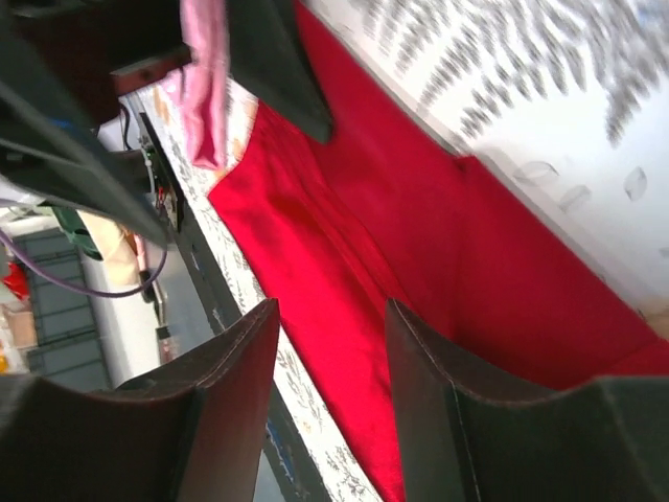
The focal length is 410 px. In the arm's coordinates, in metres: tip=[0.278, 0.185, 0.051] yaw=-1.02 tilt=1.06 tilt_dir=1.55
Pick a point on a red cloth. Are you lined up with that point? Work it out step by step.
Red cloth: at (368, 217)
Going straight down, the gripper lands at: (417, 280)
Offset right in the picture ≈ -0.031 m
Offset up in the picture ≈ 0.020 m
Picture right, in the arm's axes = (cos(yaw), sin(yaw)) = (cos(-1.02), sin(-1.02)) = (0.523, -0.852)
Picture up, in the arm's axes = (-sin(yaw), cos(yaw)) = (0.852, 0.523)
Move = offset right × picture right + offset up × picture up = -0.031 × (0.523, -0.852) + 0.020 × (0.852, 0.523) = (0.001, 0.037) m
Goal = tip + move = (0.278, 0.185) + (0.001, 0.037) = (0.279, 0.222) m
Length of the move = √(0.001² + 0.037²) = 0.037 m
Lined up (within 0.02 m)? 0.037 ≥ 0.02, so no
